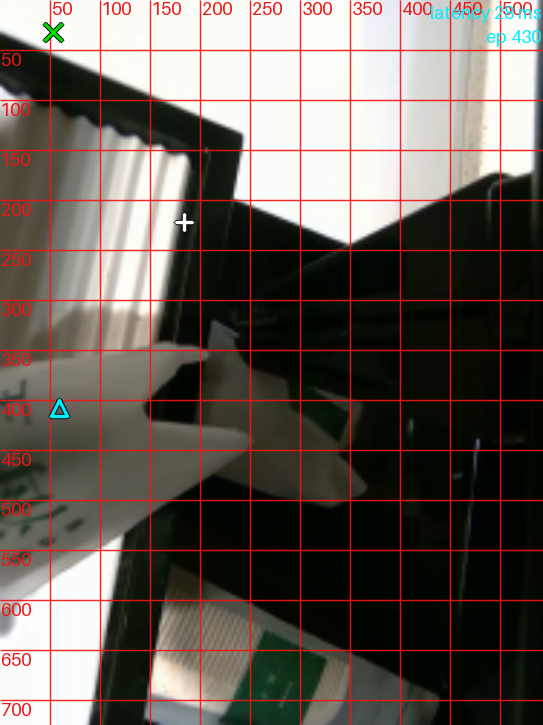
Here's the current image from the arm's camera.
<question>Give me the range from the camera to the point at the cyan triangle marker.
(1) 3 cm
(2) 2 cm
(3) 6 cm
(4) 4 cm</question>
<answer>3</answer>
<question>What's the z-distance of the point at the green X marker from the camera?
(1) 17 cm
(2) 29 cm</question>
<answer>2</answer>
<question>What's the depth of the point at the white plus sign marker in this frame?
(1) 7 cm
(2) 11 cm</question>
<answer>2</answer>
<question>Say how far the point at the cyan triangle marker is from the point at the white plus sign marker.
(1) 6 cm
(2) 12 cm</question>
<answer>1</answer>
